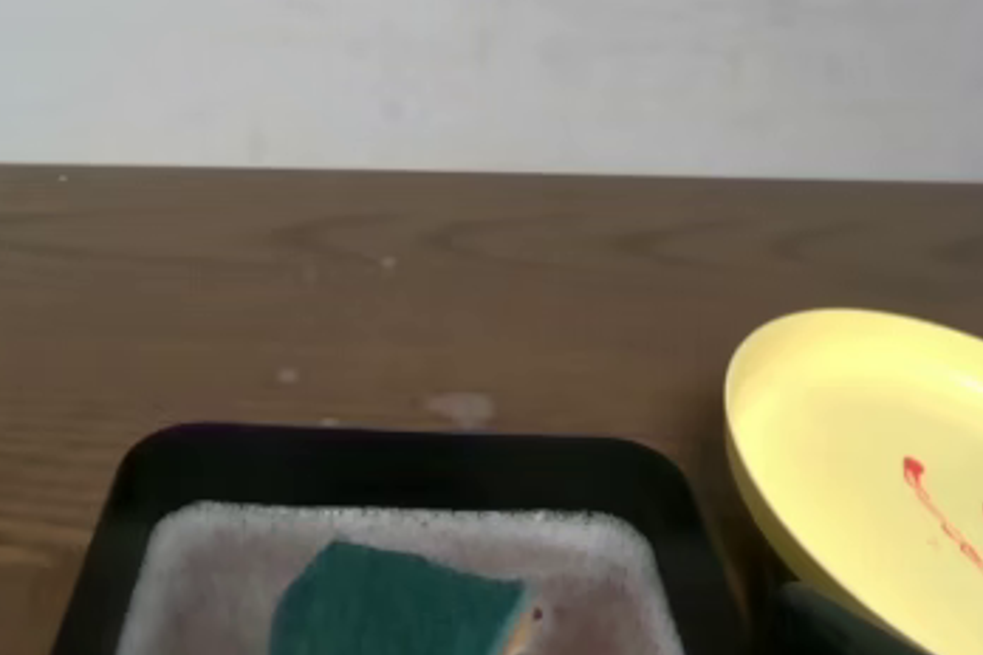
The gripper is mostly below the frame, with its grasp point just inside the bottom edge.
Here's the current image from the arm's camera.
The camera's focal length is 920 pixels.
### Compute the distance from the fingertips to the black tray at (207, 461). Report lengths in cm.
23.7

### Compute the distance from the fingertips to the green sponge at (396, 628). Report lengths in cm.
17.2

